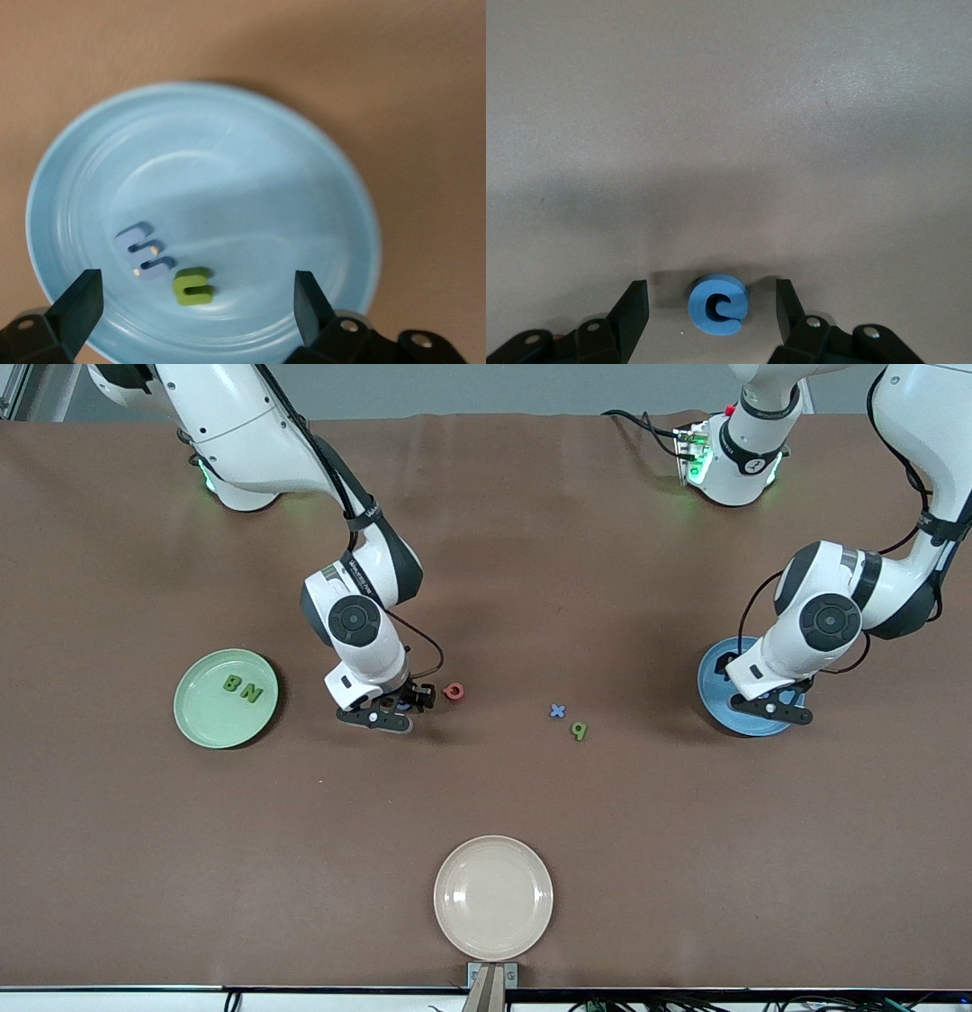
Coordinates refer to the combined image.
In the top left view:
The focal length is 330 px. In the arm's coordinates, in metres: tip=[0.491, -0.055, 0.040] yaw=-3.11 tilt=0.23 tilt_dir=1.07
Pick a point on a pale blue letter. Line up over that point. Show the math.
Pale blue letter: at (144, 253)
Where the gripper would land: (209, 246)
Error right in the image: about -0.041 m
Error up in the image: about -0.004 m
Image right, in the arm's axes = (cos(yaw), sin(yaw)) = (cos(-3.11), sin(-3.11)) = (-1.000, -0.032)
Image up, in the arm's axes = (-sin(yaw), cos(yaw)) = (0.032, -1.000)
Move = error right * image right + error up * image up = -0.041 * (-1.000, -0.032) + (-0.004) * (0.032, -1.000) = (0.041, 0.005) m
Goal = tip + move = (0.491, -0.055) + (0.041, 0.005) = (0.532, -0.050) m
Distance to move = sqrt(0.041^2 + 0.005^2) = 0.041 m
Lined up already (within 0.02 m)? 0.041 >= 0.02, so no
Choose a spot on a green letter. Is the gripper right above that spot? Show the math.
Green letter: at (194, 287)
Where the gripper would land: (209, 246)
Error right in the image: about -0.011 m
Error up in the image: about -0.030 m
Image right, in the arm's axes = (cos(yaw), sin(yaw)) = (cos(-3.11), sin(-3.11)) = (-1.000, -0.032)
Image up, in the arm's axes = (-sin(yaw), cos(yaw)) = (0.032, -1.000)
Move = error right * image right + error up * image up = -0.011 * (-1.000, -0.032) + (-0.030) * (0.032, -1.000) = (0.010, 0.030) m
Goal = tip + move = (0.491, -0.055) + (0.010, 0.030) = (0.501, -0.025) m
Distance to move = sqrt(0.010^2 + 0.030^2) = 0.032 m
Lined up (within 0.02 m)? 0.032 >= 0.02, so no
